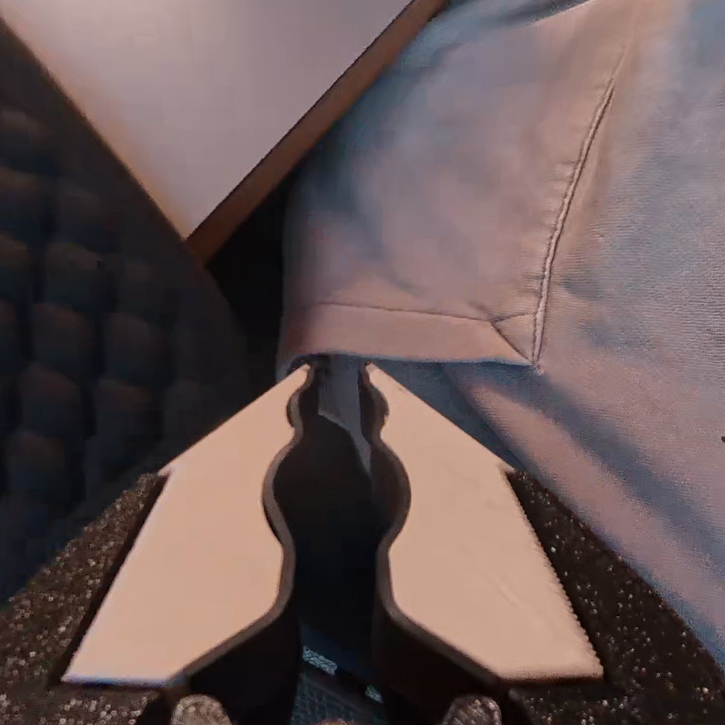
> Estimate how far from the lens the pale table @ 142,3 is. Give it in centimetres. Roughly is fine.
18 cm.
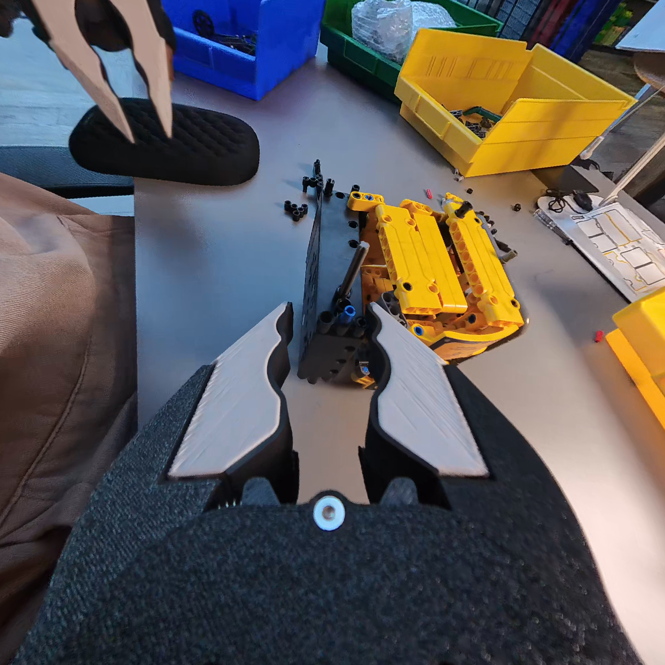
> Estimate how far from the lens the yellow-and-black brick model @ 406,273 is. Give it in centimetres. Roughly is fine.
15 cm.
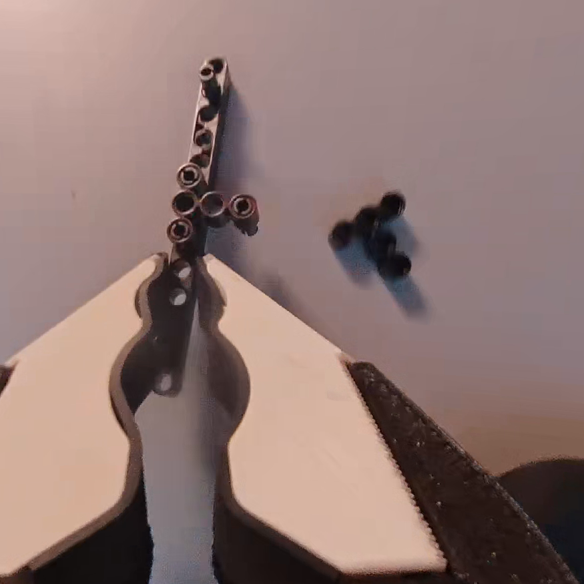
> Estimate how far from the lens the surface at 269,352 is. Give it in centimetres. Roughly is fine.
10 cm.
